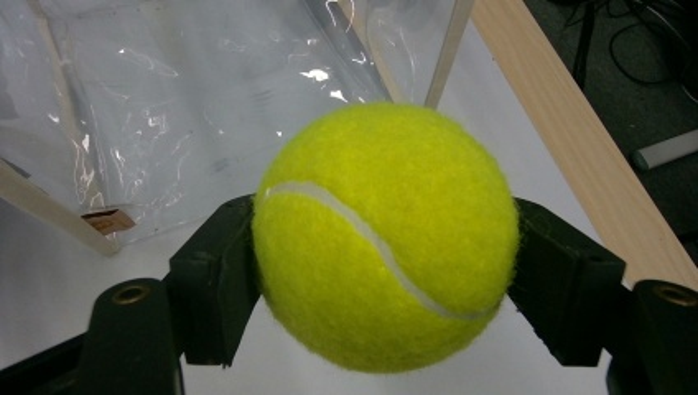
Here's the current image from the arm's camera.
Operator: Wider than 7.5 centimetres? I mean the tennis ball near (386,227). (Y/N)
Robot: N
